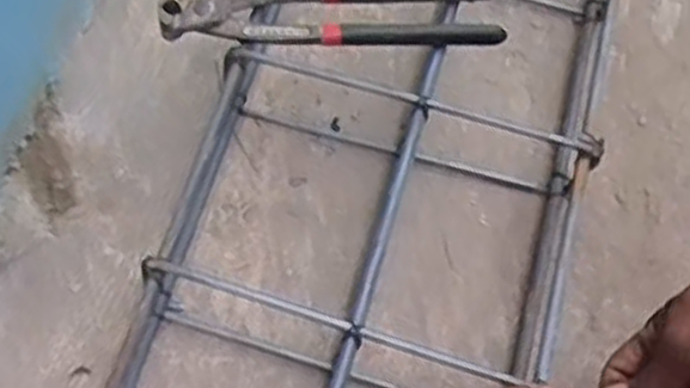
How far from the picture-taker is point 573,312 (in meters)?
0.63

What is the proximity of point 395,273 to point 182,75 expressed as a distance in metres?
0.21

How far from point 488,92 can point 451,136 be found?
0.05 meters

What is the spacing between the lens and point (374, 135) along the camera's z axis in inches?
26.32

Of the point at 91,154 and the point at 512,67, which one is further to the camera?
the point at 512,67

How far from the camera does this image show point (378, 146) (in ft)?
2.19

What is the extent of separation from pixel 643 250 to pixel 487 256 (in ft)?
0.36

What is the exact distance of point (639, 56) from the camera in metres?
0.72

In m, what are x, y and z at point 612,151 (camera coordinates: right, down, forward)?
(0.194, -0.031, 0.686)

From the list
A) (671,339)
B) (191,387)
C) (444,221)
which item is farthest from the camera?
(444,221)

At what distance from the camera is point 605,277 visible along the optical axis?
2.118 feet

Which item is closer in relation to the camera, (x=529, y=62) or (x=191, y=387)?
(x=191, y=387)

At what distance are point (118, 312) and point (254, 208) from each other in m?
0.11

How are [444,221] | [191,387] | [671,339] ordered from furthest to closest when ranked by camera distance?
[444,221] > [191,387] > [671,339]

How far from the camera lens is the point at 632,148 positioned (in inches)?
27.06

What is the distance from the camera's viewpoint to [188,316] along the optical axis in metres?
0.60

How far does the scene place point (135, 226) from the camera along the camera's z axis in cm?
62.6

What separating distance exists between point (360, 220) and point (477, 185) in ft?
0.29

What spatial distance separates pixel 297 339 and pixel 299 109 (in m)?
0.17

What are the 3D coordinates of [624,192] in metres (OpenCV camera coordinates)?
(0.199, -0.001, 0.673)

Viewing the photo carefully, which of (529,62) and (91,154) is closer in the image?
(91,154)

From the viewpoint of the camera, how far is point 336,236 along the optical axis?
2.097 ft

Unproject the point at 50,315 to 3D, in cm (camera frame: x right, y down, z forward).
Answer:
(-18.6, 7.7, 59.9)
